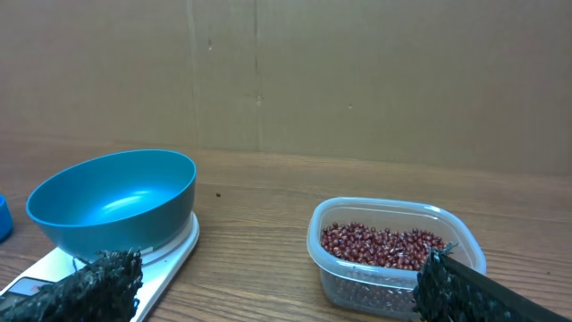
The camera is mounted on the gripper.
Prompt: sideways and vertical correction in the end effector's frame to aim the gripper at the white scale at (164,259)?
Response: 5.3 inches to the left / 6.4 inches down

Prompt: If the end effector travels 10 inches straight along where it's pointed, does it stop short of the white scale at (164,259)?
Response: No

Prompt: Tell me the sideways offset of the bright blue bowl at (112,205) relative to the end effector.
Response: 8.9 inches to the left

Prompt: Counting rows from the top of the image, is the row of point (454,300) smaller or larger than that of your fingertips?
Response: Larger

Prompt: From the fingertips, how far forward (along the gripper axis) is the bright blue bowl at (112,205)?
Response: 9.7 inches

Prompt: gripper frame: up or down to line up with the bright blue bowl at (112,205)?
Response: Down

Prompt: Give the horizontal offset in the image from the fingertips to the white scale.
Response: 5.3 inches to the left

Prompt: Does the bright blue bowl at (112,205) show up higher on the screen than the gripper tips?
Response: Yes

